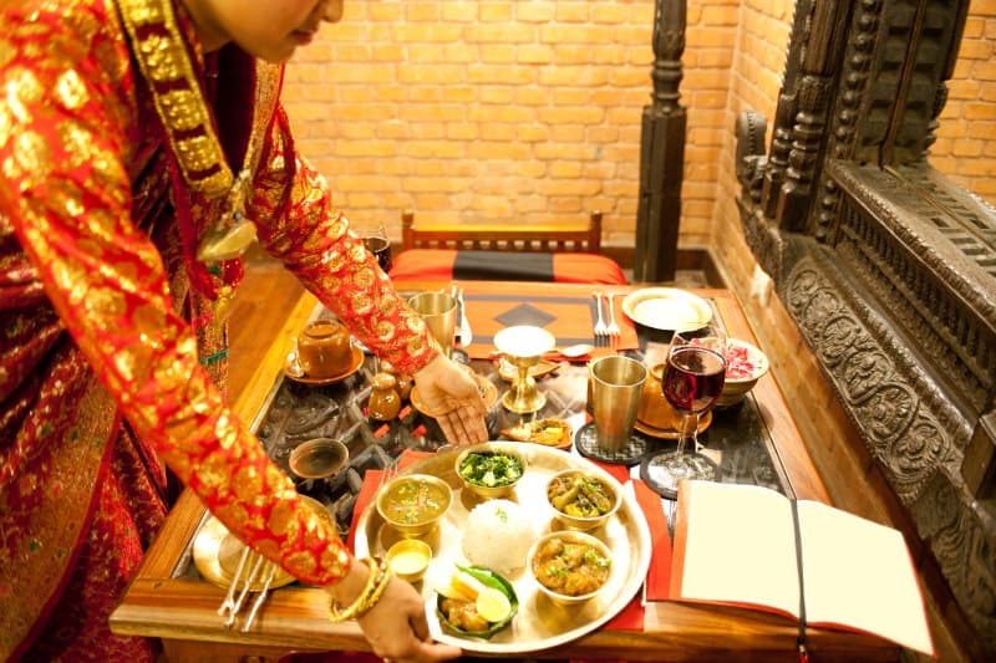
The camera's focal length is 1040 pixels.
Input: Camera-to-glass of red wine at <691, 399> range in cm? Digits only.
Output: 126.5
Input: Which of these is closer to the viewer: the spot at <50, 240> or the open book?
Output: spot at <50, 240>
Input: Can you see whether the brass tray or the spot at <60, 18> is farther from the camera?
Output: brass tray
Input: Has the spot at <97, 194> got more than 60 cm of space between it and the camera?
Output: Yep
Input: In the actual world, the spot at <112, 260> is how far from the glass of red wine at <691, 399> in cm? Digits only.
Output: 68.8
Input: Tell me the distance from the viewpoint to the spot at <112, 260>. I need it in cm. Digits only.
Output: 91.8
